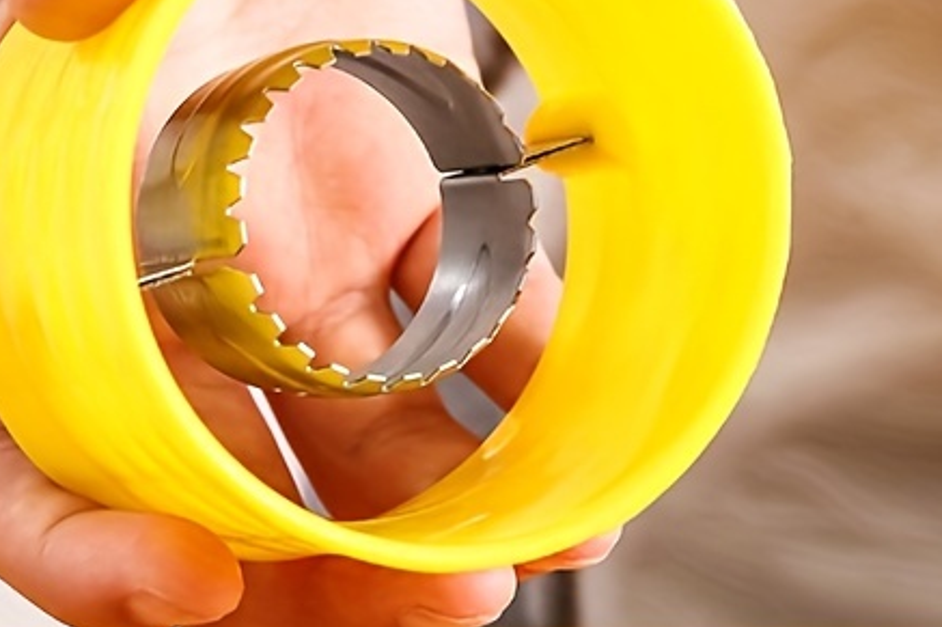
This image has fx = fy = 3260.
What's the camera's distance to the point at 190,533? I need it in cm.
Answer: Roughly 34.4cm.
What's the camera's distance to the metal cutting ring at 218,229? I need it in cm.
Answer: Roughly 37.4cm.
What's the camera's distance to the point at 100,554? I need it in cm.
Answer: Roughly 34.7cm.
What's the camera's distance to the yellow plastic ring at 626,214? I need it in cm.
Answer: Roughly 37.0cm.
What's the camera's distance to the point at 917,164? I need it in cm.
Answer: Roughly 46.8cm.
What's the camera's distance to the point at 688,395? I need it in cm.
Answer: Roughly 34.7cm.
